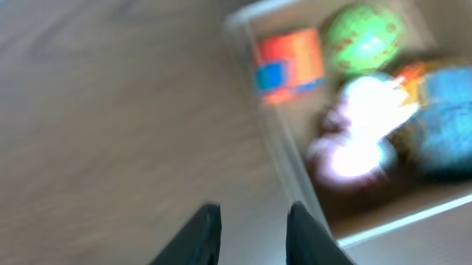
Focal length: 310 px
Query: Does moving the orange block near (288,62) rightward, as the camera sees it, eat into the gap between it and the green ball near (365,37)?
Result: yes
Query: Suppose someone rolled the blue toy near (455,119) directly at the green ball near (365,37). Would it head toward the right or left of the photo?
Result: left
Query: Suppose the container near (388,218) gets nudged to the right in the picture; would it end up more centred?
Result: no
Query: Reading the photo left to right like a line of English text, do you come to the pink toy near (358,129) after or before the photo's centre?
Result: after
Query: Drawing a vertical line through the orange block near (288,62), how many of the blue toy near (455,119) and the orange block near (288,62) lie strictly to its left in the picture: one or none?
Result: none
